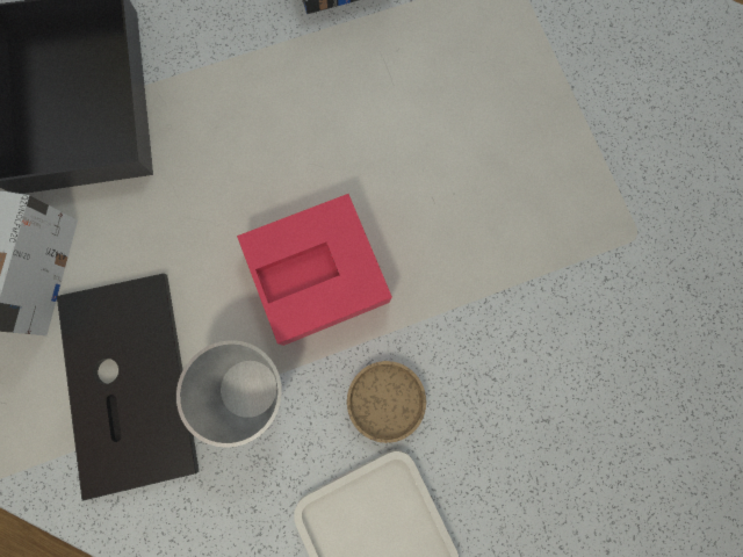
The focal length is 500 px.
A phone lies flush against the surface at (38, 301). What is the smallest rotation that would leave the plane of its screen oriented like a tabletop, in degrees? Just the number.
90

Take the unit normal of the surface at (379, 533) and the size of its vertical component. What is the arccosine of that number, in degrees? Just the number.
0

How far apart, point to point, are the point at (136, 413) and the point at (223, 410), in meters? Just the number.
0.08

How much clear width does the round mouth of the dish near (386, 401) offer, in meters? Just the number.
0.07

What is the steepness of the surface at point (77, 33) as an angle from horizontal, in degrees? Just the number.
0

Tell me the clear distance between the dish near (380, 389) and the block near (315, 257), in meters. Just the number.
0.05

